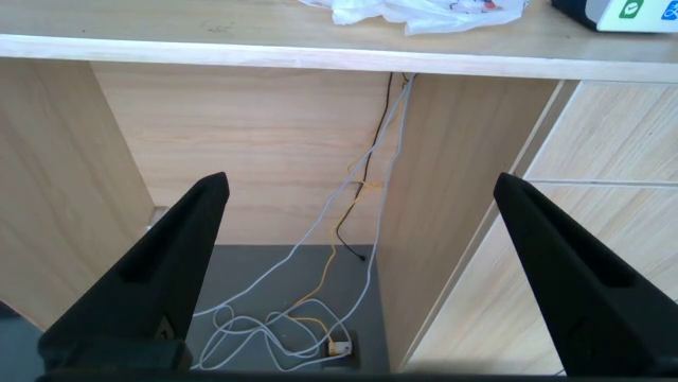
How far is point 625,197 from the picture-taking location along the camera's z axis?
443mm

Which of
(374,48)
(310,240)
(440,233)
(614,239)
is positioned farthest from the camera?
(310,240)

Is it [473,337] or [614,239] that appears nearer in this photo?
[614,239]

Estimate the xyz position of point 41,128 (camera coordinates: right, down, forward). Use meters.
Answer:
(-0.584, -0.132, 0.680)

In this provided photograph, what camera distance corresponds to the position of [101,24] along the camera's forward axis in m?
0.30

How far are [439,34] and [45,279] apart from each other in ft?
2.75

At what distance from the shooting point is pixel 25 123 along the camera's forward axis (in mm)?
647

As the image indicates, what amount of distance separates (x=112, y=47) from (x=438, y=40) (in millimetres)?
268

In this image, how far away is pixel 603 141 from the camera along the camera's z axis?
0.38 metres

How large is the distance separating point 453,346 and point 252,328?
0.63 meters

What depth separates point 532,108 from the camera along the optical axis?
1.277 feet

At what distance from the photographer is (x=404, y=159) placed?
91.2 cm

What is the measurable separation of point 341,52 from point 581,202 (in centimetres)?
36.3

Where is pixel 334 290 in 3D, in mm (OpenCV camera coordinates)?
(-26, 316, 1202)

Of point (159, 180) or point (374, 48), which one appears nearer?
point (374, 48)

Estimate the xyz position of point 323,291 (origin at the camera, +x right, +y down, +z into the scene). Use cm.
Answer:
(-6.2, 31.9, 119.7)

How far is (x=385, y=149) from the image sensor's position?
99.1 centimetres

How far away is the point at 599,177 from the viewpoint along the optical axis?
0.42 meters

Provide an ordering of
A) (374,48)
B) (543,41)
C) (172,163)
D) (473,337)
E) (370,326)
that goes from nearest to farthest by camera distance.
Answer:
(374,48) < (543,41) < (473,337) < (172,163) < (370,326)

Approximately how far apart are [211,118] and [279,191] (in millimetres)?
308

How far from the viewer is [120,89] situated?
85.4cm

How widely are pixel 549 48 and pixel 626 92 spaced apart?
0.09 meters

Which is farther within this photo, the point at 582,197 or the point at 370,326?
the point at 370,326
